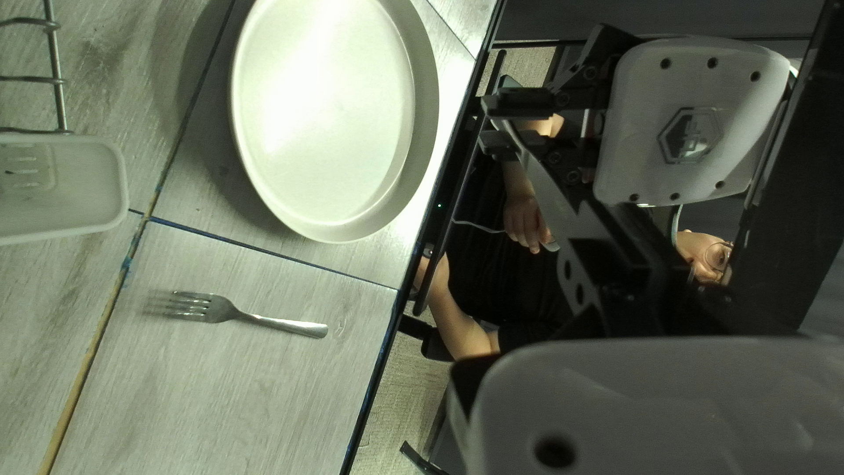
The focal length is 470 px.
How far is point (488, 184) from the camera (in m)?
1.060
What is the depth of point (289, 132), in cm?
41.2
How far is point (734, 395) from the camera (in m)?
0.071
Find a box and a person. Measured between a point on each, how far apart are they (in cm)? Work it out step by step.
Box: at (70, 185), depth ≈ 26.6 cm
Person: at (527, 281), depth ≈ 103.2 cm
Gap across the image ≈ 44.9 cm
Depth gap = 103.2 − 26.6 = 76.6 cm
Distance = √(gap across the image² + depth gap²) = √(44.9² + 76.6²) = 88.8 cm
